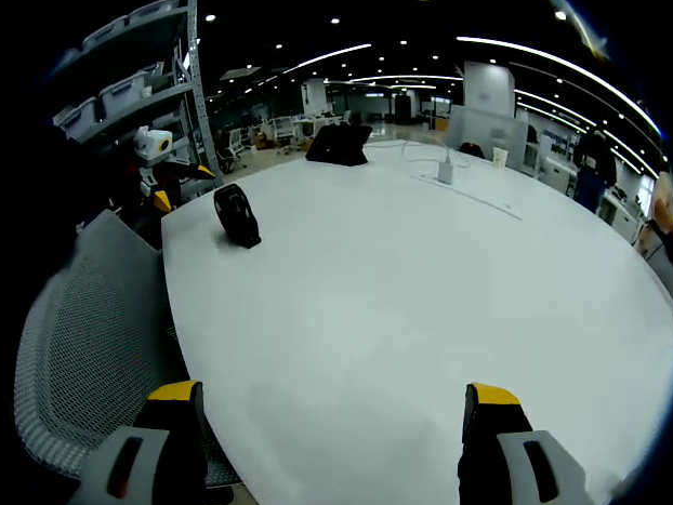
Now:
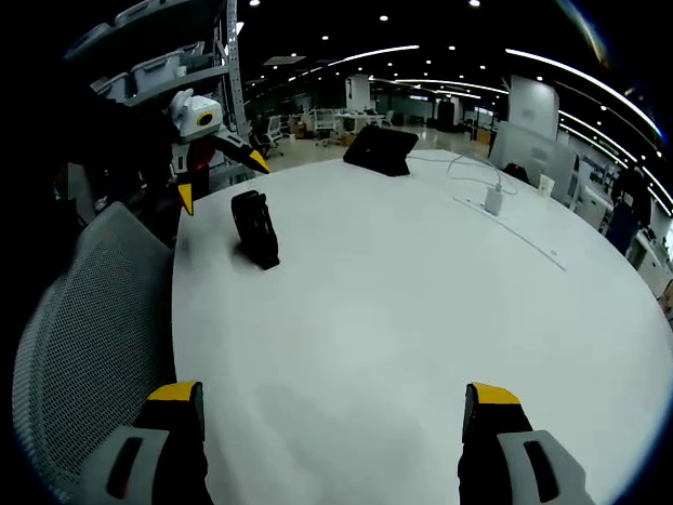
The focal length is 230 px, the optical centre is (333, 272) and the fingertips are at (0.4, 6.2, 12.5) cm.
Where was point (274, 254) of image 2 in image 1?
[255, 235]
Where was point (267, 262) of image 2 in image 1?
[250, 242]
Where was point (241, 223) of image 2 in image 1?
[224, 213]
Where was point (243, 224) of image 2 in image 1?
[226, 213]
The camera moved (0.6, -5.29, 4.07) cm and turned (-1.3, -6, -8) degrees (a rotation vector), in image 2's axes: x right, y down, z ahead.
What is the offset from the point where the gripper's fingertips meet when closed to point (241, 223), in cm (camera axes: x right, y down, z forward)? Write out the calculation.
Match in image 1: (224, 213)
Lens distortion: too large to triangulate
Estimated depth: about 28.7 cm
Right of the camera: about -12.4 cm
Down from the camera: about -6.7 cm
From the fingertips = (right, down, depth) - fingertips = (-12.4, -6.7, 28.7) - (0.4, 6.2, 12.5) = (-12.8, -12.9, 16.2) cm
Between the fingers? no
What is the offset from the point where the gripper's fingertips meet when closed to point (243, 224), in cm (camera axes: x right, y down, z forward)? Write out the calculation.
Match in image 1: (226, 213)
Lens distortion: too large to triangulate
Estimated depth: about 28.4 cm
Right of the camera: about -11.9 cm
Down from the camera: about -6.4 cm
From the fingertips = (right, down, depth) - fingertips = (-11.9, -6.4, 28.4) - (0.4, 6.2, 12.5) = (-12.3, -12.6, 15.9) cm
Between the fingers? no
